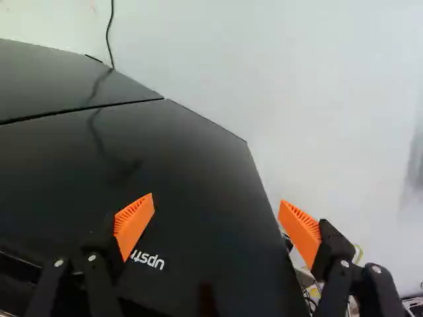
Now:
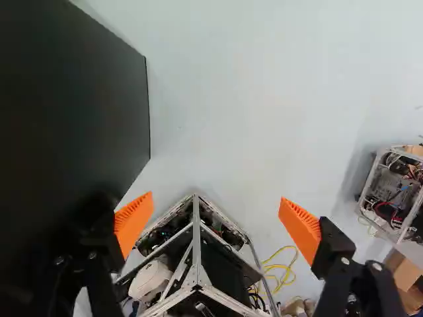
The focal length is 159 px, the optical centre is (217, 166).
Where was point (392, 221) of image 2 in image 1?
out of view
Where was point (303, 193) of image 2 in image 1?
[356, 188]
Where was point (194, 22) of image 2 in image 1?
[204, 55]
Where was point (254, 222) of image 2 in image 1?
hidden
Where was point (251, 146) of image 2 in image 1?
[283, 151]
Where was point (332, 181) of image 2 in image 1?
[392, 170]
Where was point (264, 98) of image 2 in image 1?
[287, 101]
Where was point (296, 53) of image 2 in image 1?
[314, 46]
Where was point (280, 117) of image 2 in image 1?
[310, 115]
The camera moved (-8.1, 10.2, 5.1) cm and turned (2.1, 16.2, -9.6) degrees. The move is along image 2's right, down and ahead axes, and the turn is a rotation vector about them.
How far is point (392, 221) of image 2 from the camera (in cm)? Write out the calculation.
Same point in image 1: out of view, so can't triangulate
Depth: about 89.1 cm
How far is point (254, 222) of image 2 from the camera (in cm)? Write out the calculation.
Same point in image 1: hidden, so can't triangulate
Depth: about 113.0 cm
